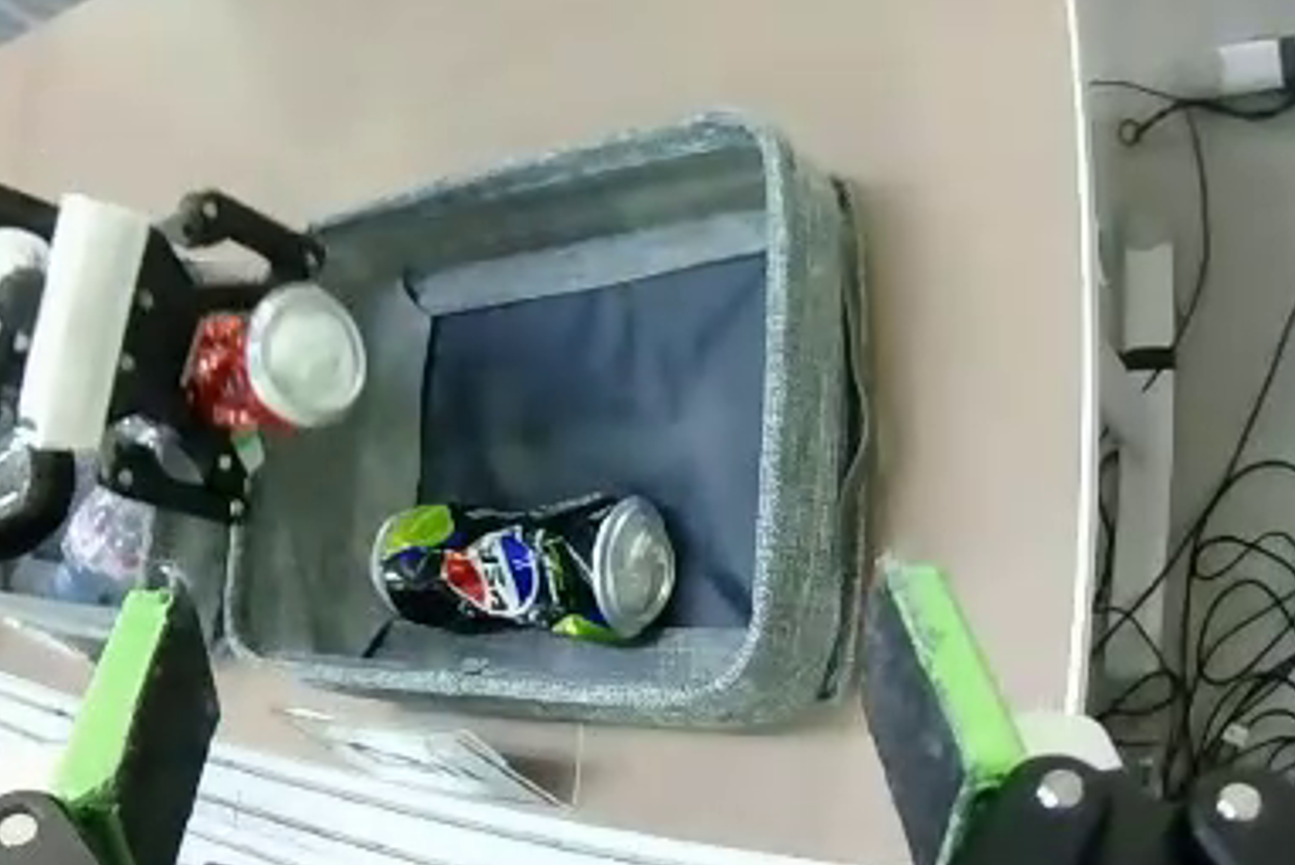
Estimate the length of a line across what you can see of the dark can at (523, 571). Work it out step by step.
True size ~ 4.9 cm
Opposite edges: (523, 510), (523, 625)
Apparent size = 625 - 510 = 115 px
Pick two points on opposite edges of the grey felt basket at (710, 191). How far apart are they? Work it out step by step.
True size ~ 22.9 cm
Opposite edges: (536, 712), (570, 150)
Apparent size = sqrt((570 - 536)**2 + (712 - 150)**2) = 563 px
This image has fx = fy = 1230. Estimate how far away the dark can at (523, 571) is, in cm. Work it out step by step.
Distance = focal length * true size / apparent size = 1230 * 4.9 / 115 = 52.4 cm
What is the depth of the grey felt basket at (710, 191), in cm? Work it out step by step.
Distance = focal length * true size / apparent size = 1230 * 22.9 / 563 = 50.0 cm
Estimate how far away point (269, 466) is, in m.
0.59
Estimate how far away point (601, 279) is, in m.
0.58
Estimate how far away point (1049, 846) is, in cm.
8.7
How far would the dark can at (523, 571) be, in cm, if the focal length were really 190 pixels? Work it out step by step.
Distance = focal length * true size / apparent size = 190 * 4.9 / 115 = 8.1 cm
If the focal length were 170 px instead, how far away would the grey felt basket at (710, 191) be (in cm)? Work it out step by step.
Distance = focal length * true size / apparent size = 170 * 22.9 / 563 = 6.9 cm
